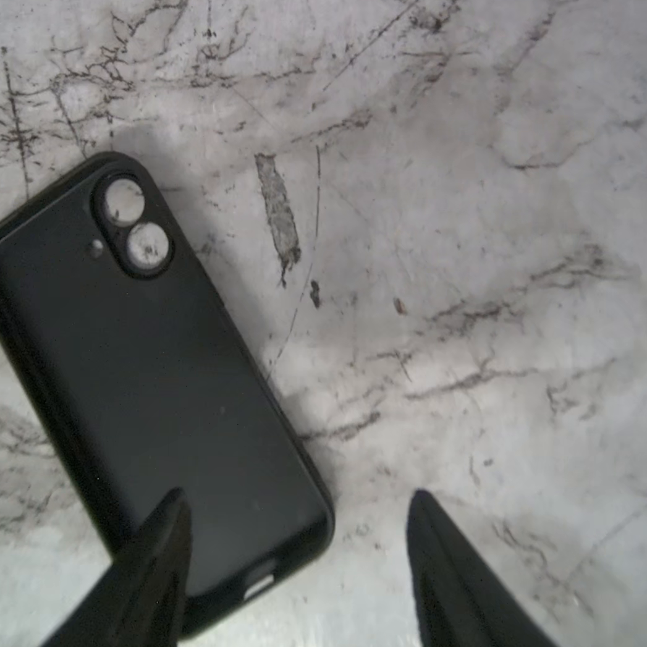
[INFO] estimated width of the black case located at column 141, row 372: 3.0 inches
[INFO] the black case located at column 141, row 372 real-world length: 6.1 inches
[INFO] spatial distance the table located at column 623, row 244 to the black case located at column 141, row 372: 7.1 inches
